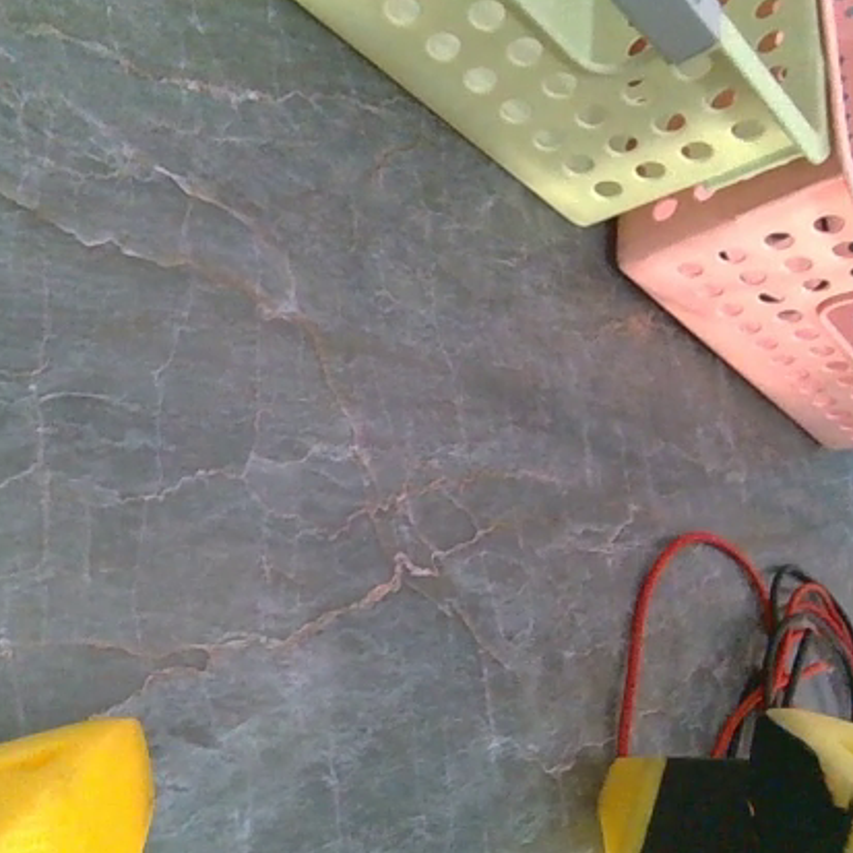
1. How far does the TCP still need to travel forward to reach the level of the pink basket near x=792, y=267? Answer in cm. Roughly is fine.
~20 centimeters
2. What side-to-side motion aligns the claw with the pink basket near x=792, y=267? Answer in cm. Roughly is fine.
right: 11 centimeters
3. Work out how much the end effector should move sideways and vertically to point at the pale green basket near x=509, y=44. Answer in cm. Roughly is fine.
right: 1 centimeter, up: 8 centimeters
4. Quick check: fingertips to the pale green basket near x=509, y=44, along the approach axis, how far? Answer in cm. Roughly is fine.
~16 centimeters
